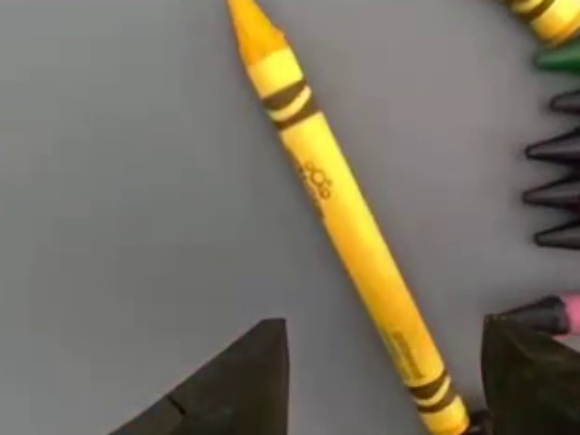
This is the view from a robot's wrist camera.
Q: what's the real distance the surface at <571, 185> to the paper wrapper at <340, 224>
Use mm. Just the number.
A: 44
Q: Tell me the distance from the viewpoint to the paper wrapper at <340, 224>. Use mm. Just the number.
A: 107
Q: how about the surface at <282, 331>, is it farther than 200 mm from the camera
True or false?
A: false
